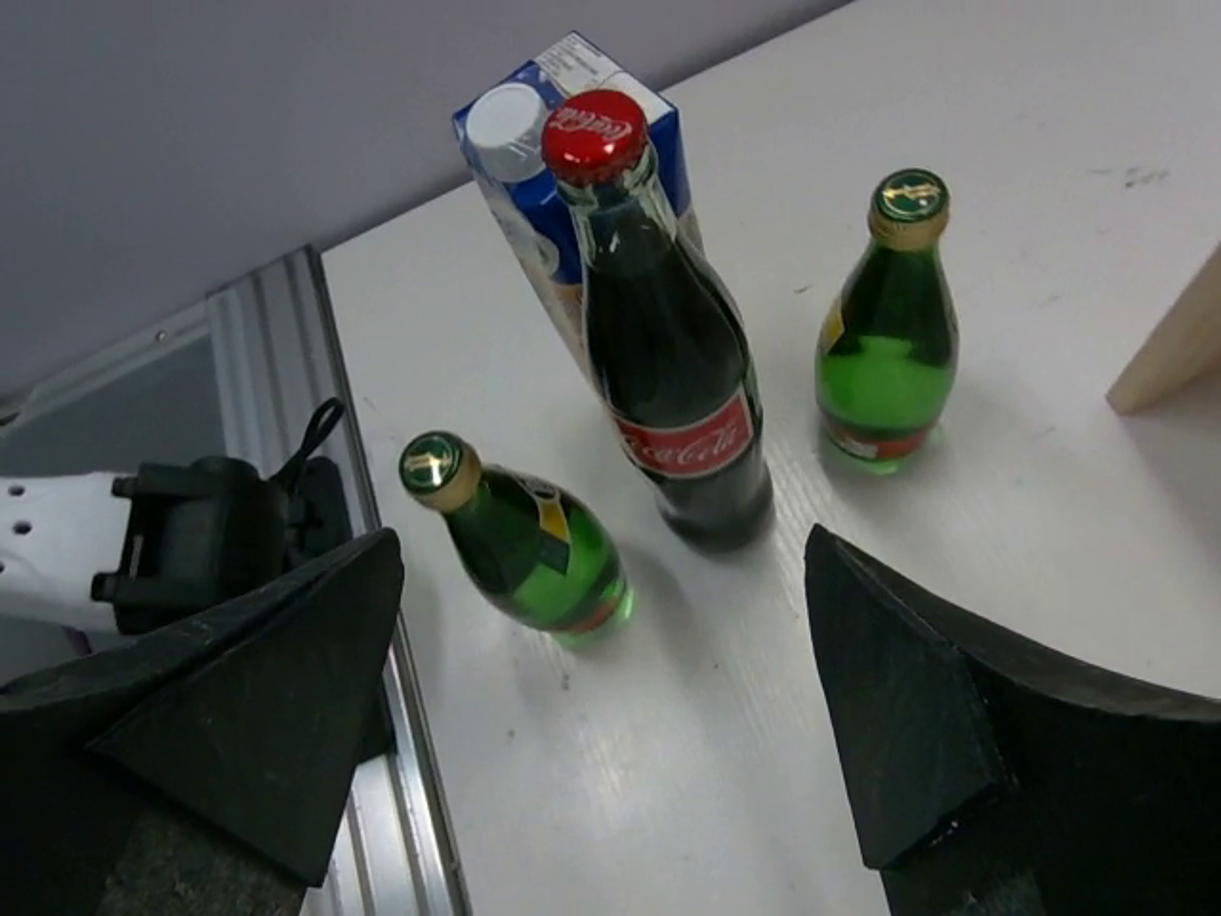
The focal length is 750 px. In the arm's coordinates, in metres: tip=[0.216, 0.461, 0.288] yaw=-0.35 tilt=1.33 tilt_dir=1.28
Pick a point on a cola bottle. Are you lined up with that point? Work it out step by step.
Cola bottle: pixel (662, 363)
Where the gripper would land if it went straight down: (742, 713)
Offset right in the image ≈ -0.001 m
Offset up in the image ≈ 0.089 m
Image right, in the arm's axes = (cos(yaw), sin(yaw)) = (cos(-0.35), sin(-0.35)) = (0.939, -0.343)
Image up, in the arm's axes = (-sin(yaw), cos(yaw)) = (0.343, 0.939)
Move = offset right × image right + offset up × image up = -0.001 × (0.939, -0.343) + 0.089 × (0.343, 0.939) = (0.030, 0.084) m
Target = tip + move = (0.216, 0.461) + (0.030, 0.084) = (0.246, 0.545) m
Distance to move = √(0.030² + 0.084²) = 0.089 m
Lined up (within 0.02 m)? 0.089 ≥ 0.02, so no
